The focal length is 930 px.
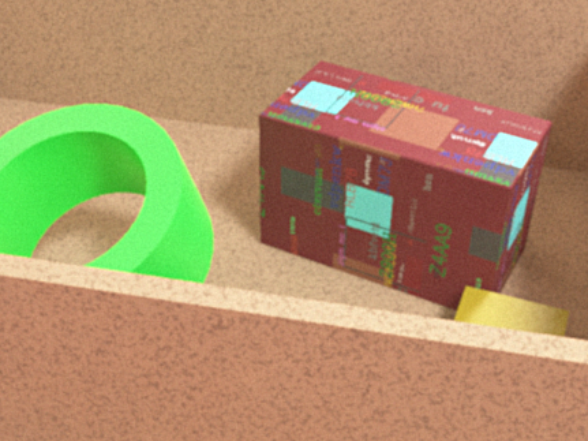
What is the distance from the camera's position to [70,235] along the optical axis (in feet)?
1.643

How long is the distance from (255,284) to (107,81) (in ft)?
0.648

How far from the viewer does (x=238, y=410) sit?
1.012 feet

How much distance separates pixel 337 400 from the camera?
296mm

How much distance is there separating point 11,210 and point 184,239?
91 millimetres

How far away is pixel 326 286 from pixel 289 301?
18.6 cm

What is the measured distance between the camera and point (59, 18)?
1.880 ft

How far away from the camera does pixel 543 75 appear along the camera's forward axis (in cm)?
52.7

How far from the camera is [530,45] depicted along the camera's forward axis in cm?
51.8

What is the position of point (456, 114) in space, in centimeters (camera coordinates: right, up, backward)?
(7.9, 5.2, -45.2)

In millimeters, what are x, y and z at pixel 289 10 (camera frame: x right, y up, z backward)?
(-2, 120, -537)

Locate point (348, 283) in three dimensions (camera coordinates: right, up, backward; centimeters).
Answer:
(2.8, -3.2, -47.2)

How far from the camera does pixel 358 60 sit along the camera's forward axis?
21.51 inches

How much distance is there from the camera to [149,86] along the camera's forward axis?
23.15 inches

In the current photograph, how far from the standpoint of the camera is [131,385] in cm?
31.2
